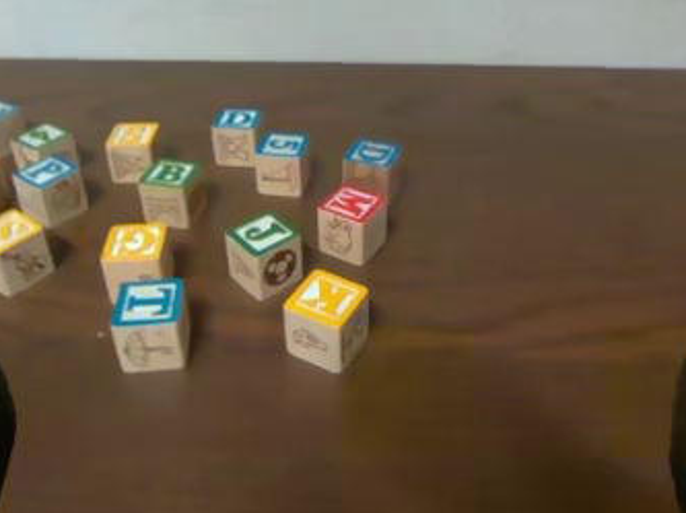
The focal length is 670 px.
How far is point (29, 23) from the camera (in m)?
0.625
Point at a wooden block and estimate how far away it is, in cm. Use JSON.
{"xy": [5, 242], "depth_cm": 34.9}
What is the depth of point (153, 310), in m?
0.304
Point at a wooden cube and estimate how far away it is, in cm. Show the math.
Pixel: (151, 322)
Edges: (146, 283), (154, 369)
Apparent span = sqrt((154 - 146)**2 + (369 - 283)**2) = 86 px
Actual span ~ 4.0 cm
Distance from the camera = focal length * actual span / apparent span = 670 * 4.0 / 86 = 31.2 cm
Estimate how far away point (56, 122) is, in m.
0.528
